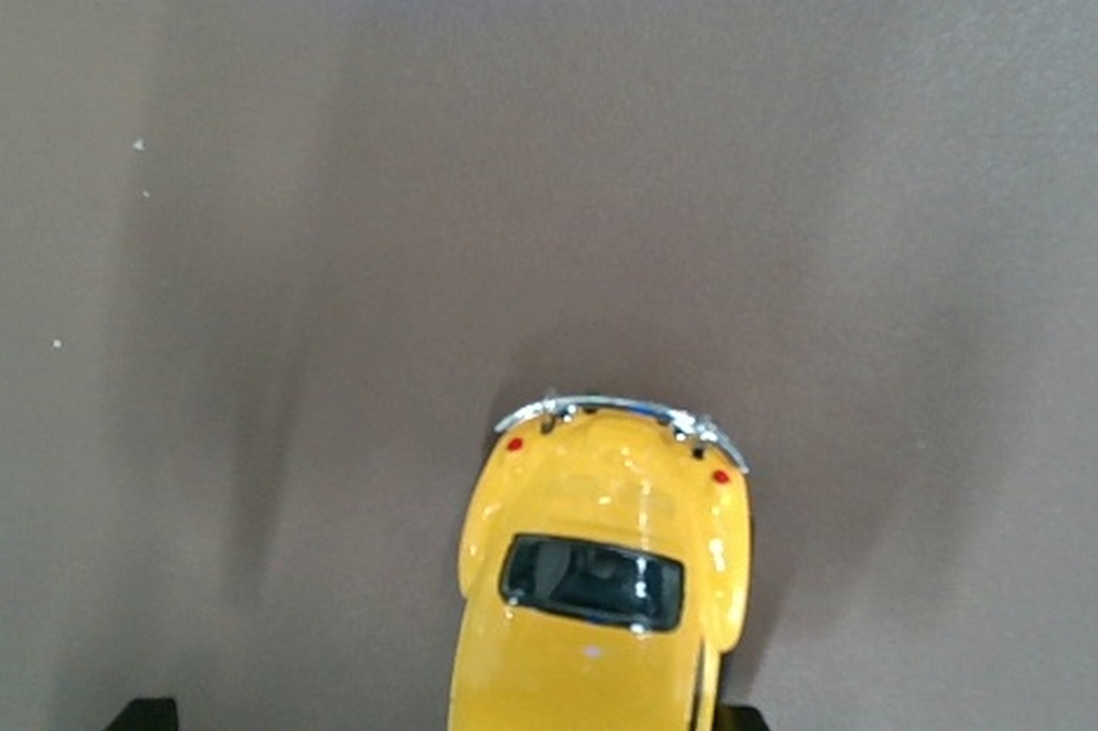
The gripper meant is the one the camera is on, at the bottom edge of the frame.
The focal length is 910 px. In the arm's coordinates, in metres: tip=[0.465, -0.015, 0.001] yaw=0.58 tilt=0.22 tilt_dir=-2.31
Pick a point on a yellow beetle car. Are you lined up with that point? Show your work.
Yellow beetle car: at (609, 521)
Spot straight below the gripper: (463, 706)
Offset right in the picture ≈ 0.030 m
Offset up in the picture ≈ 0.045 m
Picture right, in the arm's axes = (cos(yaw), sin(yaw)) = (cos(0.58), sin(0.58)) = (0.836, 0.548)
Picture up, in the arm's axes = (-sin(yaw), cos(yaw)) = (-0.548, 0.836)
Move = offset right × picture right + offset up × picture up = 0.030 × (0.836, 0.548) + 0.045 × (-0.548, 0.836) = (0.000, 0.054) m
Target = tip + move = (0.465, -0.015) + (0.000, 0.054) = (0.465, 0.039) m
Distance to move = √(0.000² + 0.054²) = 0.054 m
Lined up (within 0.02 m)? 0.054 ≥ 0.02, so no
